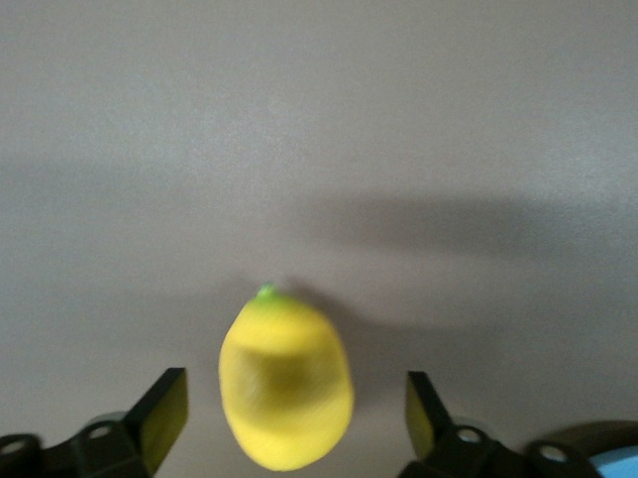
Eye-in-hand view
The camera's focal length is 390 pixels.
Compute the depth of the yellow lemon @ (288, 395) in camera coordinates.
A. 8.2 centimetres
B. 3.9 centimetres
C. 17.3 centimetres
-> C
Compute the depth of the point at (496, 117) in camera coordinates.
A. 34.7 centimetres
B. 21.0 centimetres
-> B
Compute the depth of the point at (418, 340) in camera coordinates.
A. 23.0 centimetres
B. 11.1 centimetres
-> A
